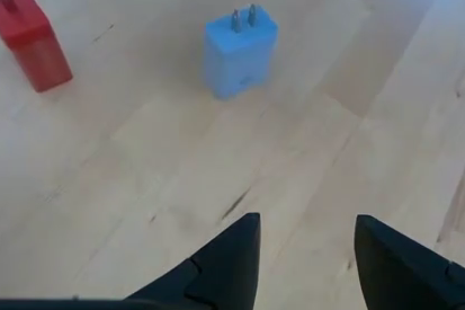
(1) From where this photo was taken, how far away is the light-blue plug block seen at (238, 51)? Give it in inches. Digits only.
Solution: 9.5
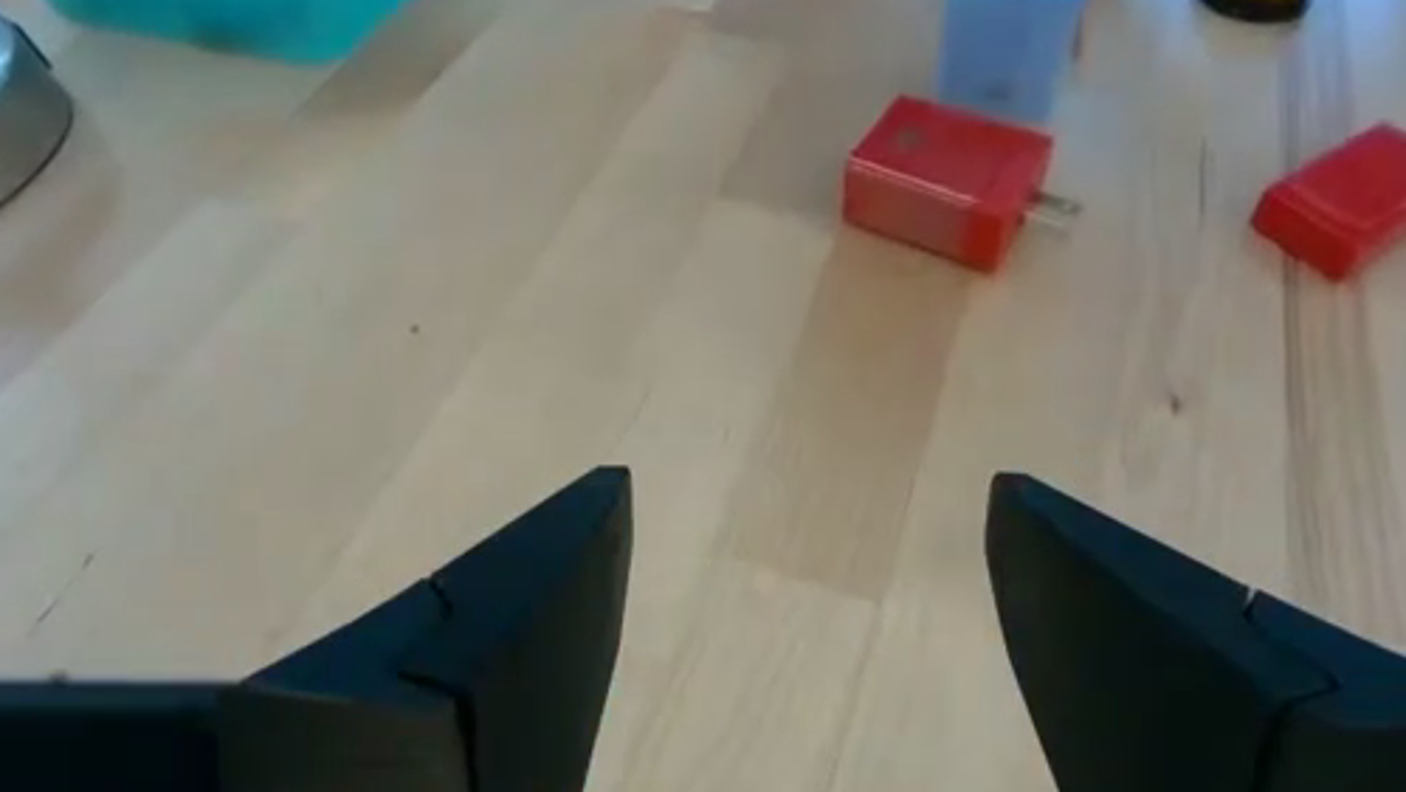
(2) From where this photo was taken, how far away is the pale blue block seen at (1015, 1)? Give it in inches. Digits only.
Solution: 12.2
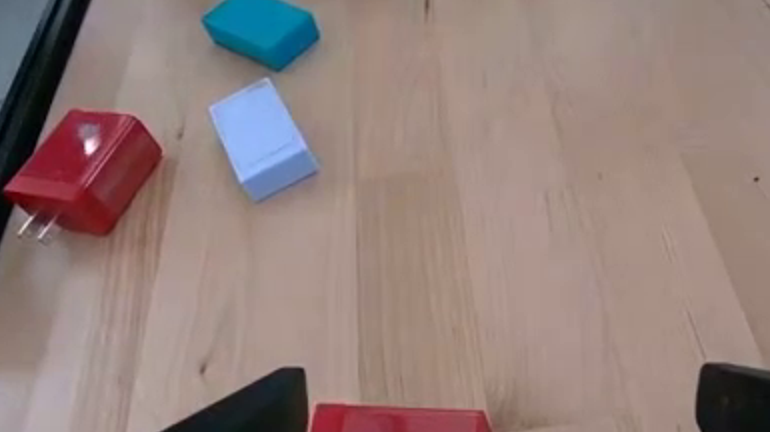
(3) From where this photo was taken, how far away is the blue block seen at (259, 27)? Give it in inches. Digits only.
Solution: 14.1
